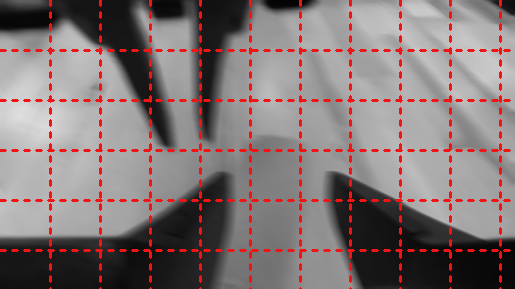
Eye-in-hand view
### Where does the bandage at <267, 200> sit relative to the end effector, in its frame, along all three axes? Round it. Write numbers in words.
Zero centimetres left, then three centimetres down, then four centimetres forward

